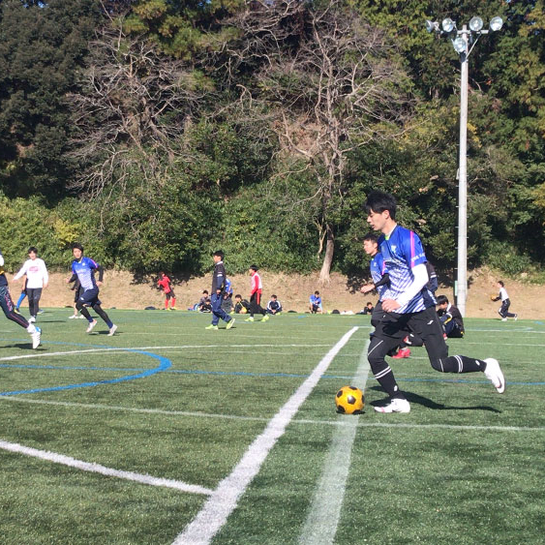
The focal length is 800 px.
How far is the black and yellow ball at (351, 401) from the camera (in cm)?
685.9
